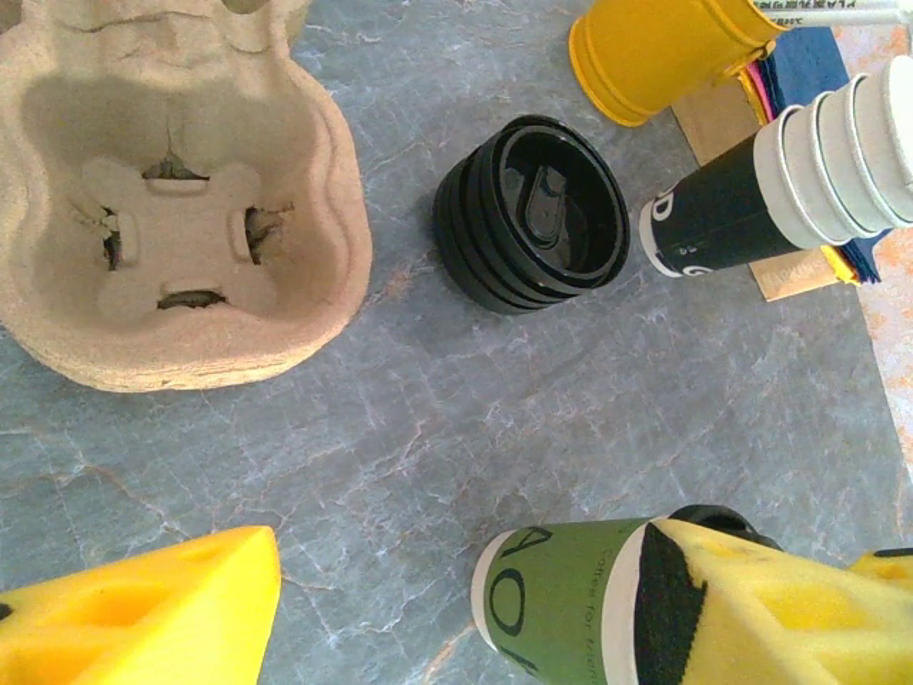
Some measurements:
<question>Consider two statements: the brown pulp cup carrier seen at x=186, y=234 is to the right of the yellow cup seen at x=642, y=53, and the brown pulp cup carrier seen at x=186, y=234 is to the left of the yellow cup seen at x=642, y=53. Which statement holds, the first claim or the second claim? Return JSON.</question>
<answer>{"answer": "the second claim"}</answer>
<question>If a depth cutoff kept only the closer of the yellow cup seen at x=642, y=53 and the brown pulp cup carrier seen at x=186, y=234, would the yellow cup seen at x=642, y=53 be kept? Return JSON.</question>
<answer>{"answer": "no"}</answer>
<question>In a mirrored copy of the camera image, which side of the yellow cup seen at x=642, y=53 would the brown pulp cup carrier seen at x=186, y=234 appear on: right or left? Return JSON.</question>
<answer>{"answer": "right"}</answer>
